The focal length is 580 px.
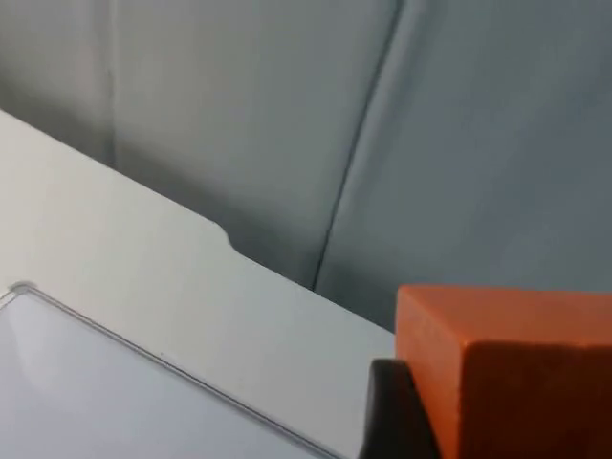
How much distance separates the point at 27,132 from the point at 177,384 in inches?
20.83

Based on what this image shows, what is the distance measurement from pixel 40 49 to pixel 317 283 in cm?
56.5

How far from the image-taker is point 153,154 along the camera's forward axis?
91.8cm

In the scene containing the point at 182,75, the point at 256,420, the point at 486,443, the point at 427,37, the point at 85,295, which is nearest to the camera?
the point at 486,443

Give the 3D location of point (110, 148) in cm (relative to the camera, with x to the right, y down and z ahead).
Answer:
(-32.1, -16.1, 96.7)

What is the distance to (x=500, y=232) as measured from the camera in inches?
26.20

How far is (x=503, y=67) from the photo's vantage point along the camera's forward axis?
562 mm

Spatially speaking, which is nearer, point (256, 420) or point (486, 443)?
point (486, 443)

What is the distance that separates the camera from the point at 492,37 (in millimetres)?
552

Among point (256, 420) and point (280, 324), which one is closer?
point (256, 420)

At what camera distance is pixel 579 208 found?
60.0cm

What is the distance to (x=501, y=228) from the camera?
2.170 feet

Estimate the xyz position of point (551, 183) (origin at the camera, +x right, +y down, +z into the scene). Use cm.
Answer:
(25.1, -6.5, 60.1)

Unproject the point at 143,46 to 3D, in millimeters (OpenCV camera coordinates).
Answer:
(-220, -273, 801)

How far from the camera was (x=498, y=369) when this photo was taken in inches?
3.16

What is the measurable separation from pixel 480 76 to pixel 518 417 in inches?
21.70

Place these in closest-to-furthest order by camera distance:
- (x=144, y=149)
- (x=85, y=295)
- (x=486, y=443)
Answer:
(x=486, y=443), (x=85, y=295), (x=144, y=149)

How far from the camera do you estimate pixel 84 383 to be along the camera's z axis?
63.3cm

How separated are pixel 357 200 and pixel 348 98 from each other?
0.137 meters

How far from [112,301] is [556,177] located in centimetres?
52.7

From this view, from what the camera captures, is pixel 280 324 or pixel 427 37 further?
pixel 280 324

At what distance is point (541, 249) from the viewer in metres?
0.650
